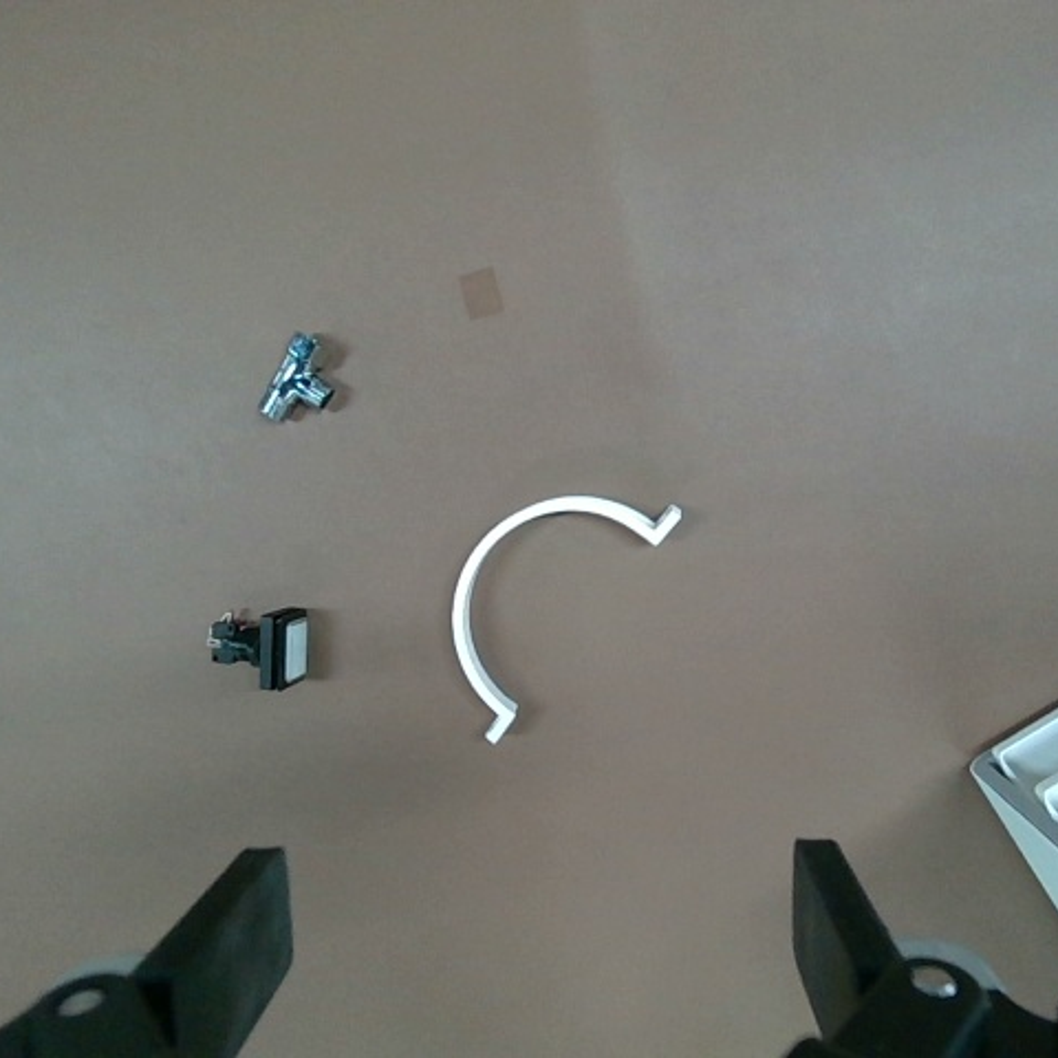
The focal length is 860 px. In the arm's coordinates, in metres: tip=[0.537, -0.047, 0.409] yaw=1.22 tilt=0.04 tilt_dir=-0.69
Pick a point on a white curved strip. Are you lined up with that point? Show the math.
White curved strip: at (571, 505)
Spot straight below the gripper: (593, 554)
Offset right in the picture ~ -0.013 m
Offset up in the picture ~ 0.033 m
Picture right, in the arm's axes = (cos(yaw), sin(yaw)) = (cos(1.22), sin(1.22)) = (0.344, 0.939)
Picture up, in the arm's axes = (-sin(yaw), cos(yaw)) = (-0.939, 0.344)
Move = offset right * picture right + offset up * picture up = -0.013 * (0.344, 0.939) + 0.033 * (-0.939, 0.344) = (-0.035, -0.001) m
Target = tip + move = (0.537, -0.047) + (-0.035, -0.001) = (0.502, -0.048) m
Distance to move = sqrt((-0.035)**2 + (-0.001)**2) = 0.035 m
Lined up (within 0.02 m)? 0.035 >= 0.02, so no
